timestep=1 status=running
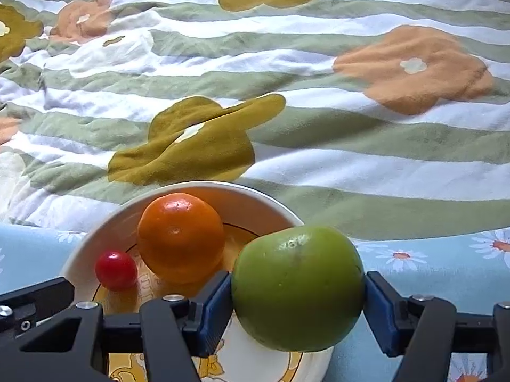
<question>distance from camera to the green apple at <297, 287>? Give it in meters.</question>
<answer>The green apple at <297, 287> sits about 0.118 meters away.</answer>
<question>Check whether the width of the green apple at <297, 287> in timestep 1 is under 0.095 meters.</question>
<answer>yes</answer>
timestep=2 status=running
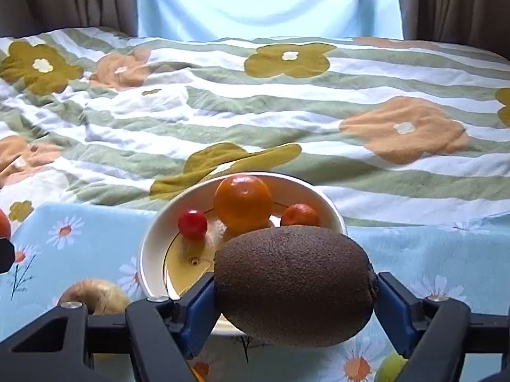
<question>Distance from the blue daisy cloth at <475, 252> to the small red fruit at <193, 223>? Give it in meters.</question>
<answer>Straight line: 0.291 meters.</answer>
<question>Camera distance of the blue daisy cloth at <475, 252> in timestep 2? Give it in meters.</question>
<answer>It's roughly 0.376 meters from the lens.</answer>
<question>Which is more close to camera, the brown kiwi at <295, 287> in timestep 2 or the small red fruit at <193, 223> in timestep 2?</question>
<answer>That would be the brown kiwi.</answer>
